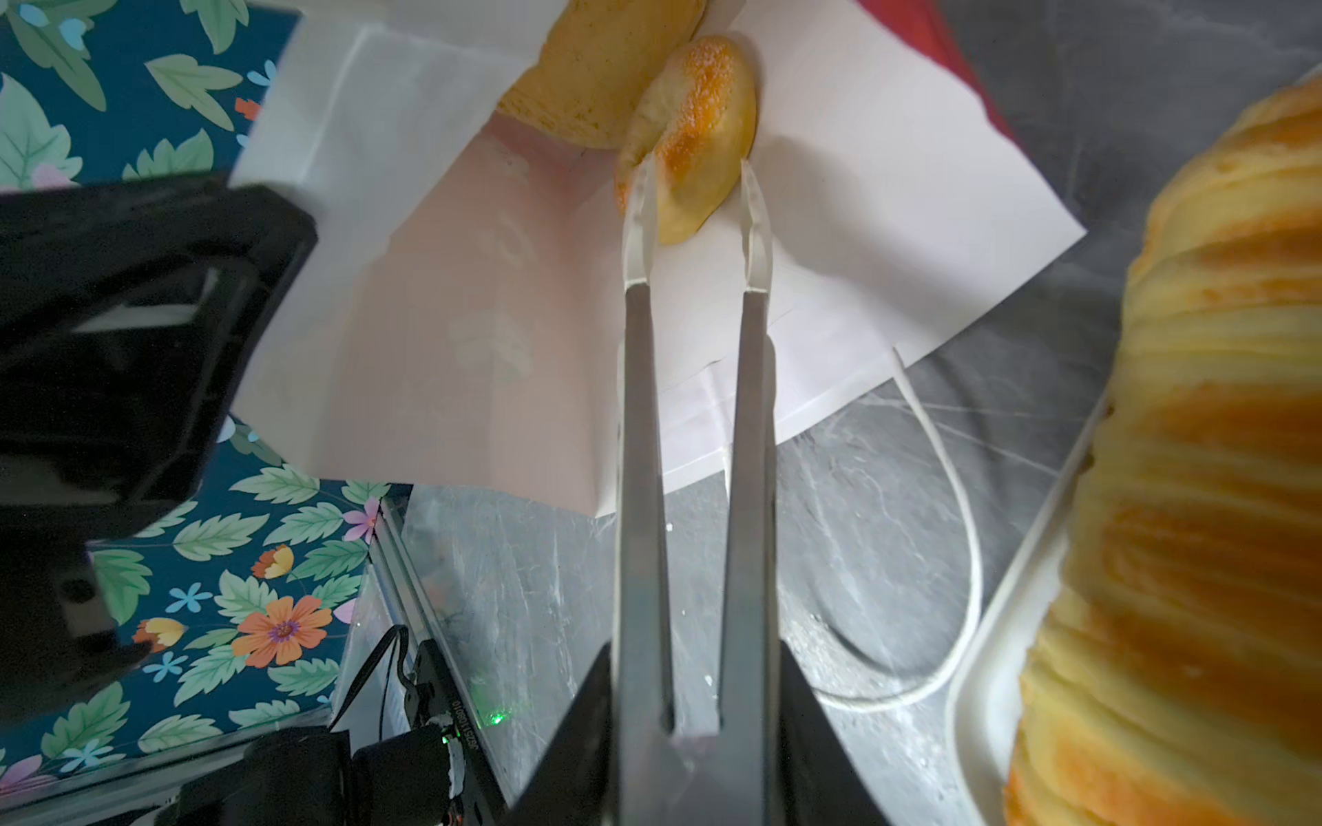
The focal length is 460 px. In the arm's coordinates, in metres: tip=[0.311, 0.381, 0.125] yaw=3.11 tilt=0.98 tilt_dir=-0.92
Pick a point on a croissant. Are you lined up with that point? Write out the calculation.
Croissant: pixel (1172, 669)
Spot straight below the gripper: (886, 597)
Offset right in the image: about 0.073 m
Offset up in the image: about -0.003 m
Image right, in the arm's axes = (cos(yaw), sin(yaw)) = (cos(3.11), sin(3.11)) = (-1.000, 0.032)
Image up, in the arm's axes = (-sin(yaw), cos(yaw)) = (-0.032, -1.000)
Move = offset right * image right + offset up * image up = 0.073 * (-1.000, 0.032) + (-0.003) * (-0.032, -1.000) = (-0.073, 0.005) m
New position = tip + move = (0.311, 0.381) + (-0.073, 0.005) = (0.238, 0.386) m
Distance to move = sqrt((-0.073)^2 + 0.005^2) = 0.073 m
Lined up (within 0.02 m)? 0.073 >= 0.02, so no
